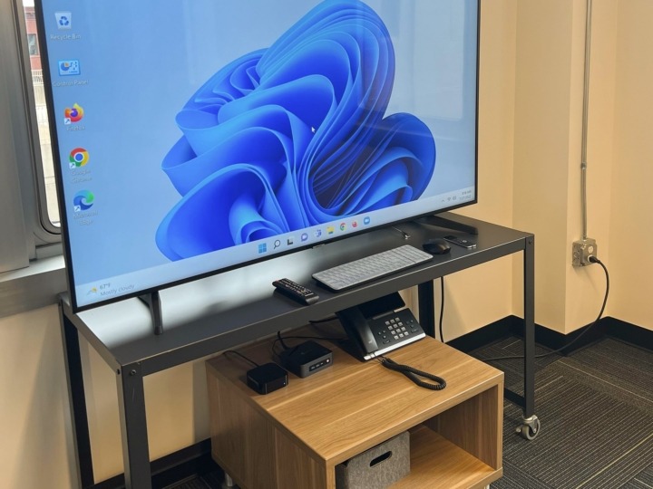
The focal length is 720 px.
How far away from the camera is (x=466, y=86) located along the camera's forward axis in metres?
2.29

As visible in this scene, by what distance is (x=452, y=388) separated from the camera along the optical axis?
76.1 inches

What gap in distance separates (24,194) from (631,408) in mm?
2091

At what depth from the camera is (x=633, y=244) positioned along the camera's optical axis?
289 cm

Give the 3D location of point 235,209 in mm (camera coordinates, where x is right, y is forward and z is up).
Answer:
(-231, 1817, 88)

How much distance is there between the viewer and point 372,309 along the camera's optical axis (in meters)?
2.19

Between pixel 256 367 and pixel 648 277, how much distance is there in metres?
1.72

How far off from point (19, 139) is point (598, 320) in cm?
230

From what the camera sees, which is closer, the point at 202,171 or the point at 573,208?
the point at 202,171

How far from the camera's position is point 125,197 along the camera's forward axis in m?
1.62

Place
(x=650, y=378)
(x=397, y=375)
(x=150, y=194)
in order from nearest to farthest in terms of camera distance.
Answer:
(x=150, y=194) < (x=397, y=375) < (x=650, y=378)

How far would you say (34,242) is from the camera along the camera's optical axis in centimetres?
194

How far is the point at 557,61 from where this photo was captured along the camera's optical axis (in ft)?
8.75

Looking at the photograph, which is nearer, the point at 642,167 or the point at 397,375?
the point at 397,375

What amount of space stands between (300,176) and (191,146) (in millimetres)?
339

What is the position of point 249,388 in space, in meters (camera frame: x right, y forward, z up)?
(-0.21, 1.94, -0.39)

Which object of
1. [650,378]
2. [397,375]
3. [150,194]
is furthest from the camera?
[650,378]

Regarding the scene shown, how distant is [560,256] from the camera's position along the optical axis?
111 inches

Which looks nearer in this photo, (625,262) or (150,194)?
(150,194)

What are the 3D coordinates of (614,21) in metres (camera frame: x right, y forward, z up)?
(1.10, 2.74, 0.85)

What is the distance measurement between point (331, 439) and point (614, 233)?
5.84 feet

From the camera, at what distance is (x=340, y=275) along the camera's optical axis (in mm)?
1929

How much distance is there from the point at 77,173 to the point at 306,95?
649 mm
